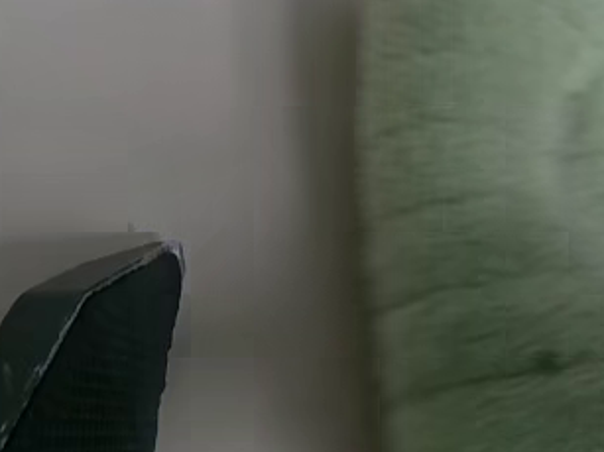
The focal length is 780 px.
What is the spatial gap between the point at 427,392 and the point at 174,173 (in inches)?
1.76

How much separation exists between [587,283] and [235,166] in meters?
0.054

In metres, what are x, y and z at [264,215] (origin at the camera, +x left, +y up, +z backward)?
(0.005, 0.002, -0.111)

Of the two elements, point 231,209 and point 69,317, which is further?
point 231,209

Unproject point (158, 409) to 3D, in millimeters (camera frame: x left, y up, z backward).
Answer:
(17, -22, -94)

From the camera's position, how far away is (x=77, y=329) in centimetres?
7.3

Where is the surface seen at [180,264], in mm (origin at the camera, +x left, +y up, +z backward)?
(15, -5, -101)

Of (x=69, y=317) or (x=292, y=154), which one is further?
(x=292, y=154)

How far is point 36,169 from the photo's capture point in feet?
0.322

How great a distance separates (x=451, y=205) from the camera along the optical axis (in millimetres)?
110

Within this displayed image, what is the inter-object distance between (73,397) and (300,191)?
0.166 ft

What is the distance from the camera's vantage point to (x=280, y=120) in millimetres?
118

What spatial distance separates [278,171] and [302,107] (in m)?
0.012

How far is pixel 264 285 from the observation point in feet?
0.350

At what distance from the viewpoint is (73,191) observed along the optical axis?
100 millimetres

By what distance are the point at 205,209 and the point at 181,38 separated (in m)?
0.028

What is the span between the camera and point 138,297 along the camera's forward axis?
0.285ft

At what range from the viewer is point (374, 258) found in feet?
0.362

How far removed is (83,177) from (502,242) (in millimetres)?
56

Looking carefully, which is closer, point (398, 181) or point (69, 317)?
point (69, 317)

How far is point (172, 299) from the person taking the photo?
9.7 cm
